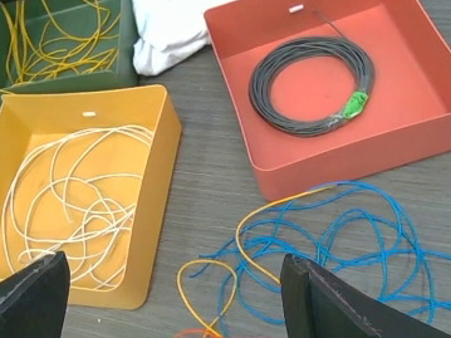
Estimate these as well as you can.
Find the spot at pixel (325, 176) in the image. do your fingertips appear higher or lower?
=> lower
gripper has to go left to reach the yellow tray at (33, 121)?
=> yes
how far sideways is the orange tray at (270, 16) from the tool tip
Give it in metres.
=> right 0.089m
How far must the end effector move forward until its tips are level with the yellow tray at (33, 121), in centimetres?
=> approx. 33.4cm
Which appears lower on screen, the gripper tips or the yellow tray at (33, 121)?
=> the gripper tips
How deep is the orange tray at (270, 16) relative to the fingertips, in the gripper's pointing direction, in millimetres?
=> approx. 389mm
